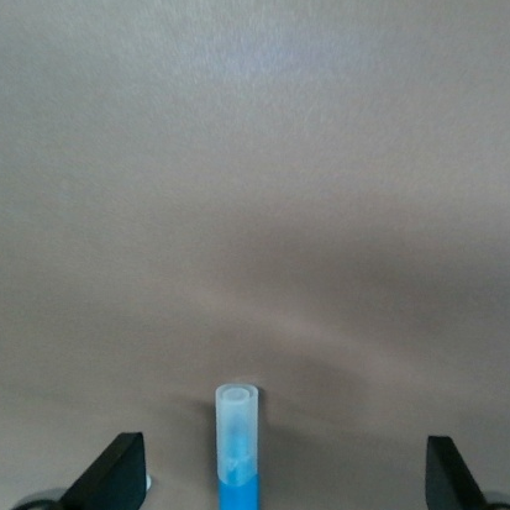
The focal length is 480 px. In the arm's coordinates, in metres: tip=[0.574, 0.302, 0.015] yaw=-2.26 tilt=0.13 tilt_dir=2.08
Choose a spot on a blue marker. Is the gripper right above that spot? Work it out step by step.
Blue marker: at (236, 400)
Where the gripper would land: (295, 421)
Offset right in the image ≈ -0.022 m
Offset up in the image ≈ 0.011 m
Image right, in the arm's axes = (cos(yaw), sin(yaw)) = (cos(-2.26), sin(-2.26)) = (-0.636, -0.772)
Image up, in the arm's axes = (-sin(yaw), cos(yaw)) = (0.772, -0.636)
Move = offset right × image right + offset up × image up = -0.022 × (-0.636, -0.772) + 0.011 × (0.772, -0.636) = (0.022, 0.010) m
Target = tip + move = (0.574, 0.302) + (0.022, 0.010) = (0.596, 0.312) m
Distance to move = √(0.022² + 0.010²) = 0.024 m
Lined up (within 0.02 m)? 0.024 ≥ 0.02, so no
